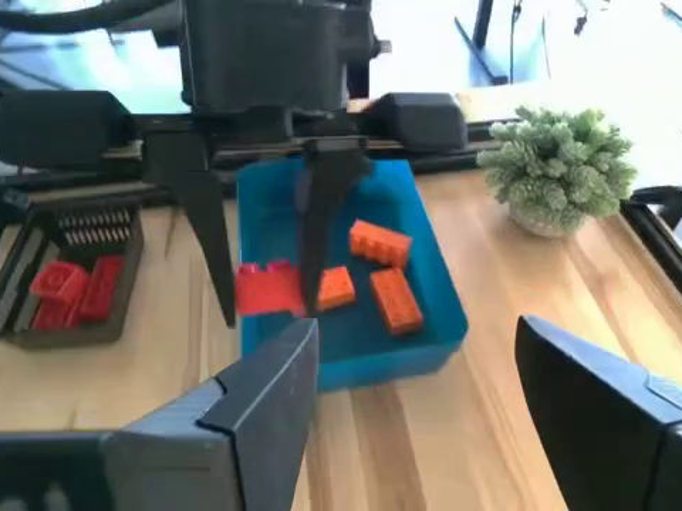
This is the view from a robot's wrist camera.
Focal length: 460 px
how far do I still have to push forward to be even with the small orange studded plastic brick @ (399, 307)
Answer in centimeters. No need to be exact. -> 31
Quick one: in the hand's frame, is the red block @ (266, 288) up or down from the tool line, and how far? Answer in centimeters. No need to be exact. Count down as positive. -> +4
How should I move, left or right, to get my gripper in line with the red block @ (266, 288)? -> left
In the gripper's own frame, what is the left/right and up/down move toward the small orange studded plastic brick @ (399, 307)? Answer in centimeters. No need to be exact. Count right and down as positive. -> (+1, +15)
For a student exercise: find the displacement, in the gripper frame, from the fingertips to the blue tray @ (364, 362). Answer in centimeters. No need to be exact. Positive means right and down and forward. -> (-2, +15, +22)
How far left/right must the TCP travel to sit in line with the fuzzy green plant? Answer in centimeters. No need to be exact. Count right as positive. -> +17
